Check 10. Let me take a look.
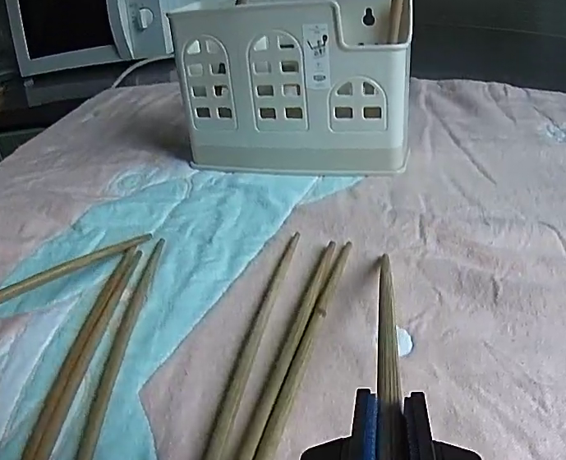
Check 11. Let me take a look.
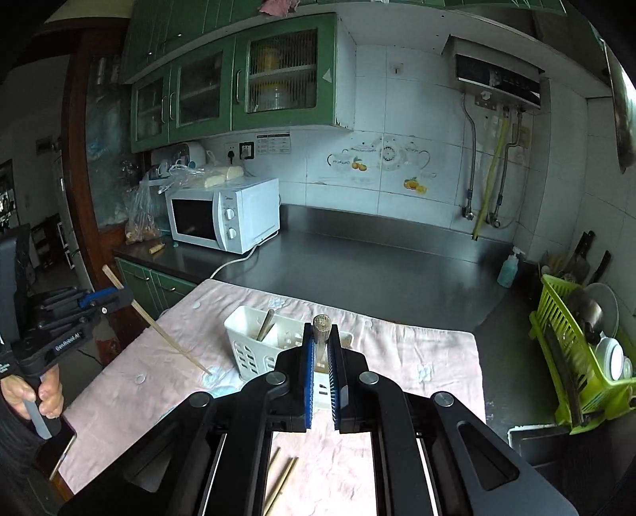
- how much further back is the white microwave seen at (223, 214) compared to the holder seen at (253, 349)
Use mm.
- 477 mm
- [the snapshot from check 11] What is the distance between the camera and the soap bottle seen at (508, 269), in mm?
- 731 mm
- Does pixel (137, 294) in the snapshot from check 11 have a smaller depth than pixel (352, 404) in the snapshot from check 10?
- Nope
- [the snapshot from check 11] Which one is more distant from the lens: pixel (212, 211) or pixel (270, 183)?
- Pixel (270, 183)
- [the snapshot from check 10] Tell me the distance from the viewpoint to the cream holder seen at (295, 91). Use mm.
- 386 mm
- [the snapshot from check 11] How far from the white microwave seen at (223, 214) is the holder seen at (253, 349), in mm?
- 625 mm
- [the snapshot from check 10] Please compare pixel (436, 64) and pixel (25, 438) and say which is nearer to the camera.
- Pixel (25, 438)
